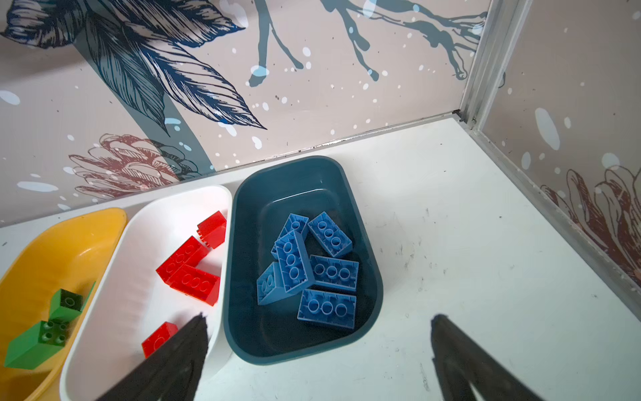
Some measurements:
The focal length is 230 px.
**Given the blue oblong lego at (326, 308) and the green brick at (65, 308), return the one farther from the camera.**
green brick

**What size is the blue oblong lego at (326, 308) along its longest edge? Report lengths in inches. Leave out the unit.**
2.5

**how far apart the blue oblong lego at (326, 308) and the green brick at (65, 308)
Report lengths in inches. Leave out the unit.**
14.2

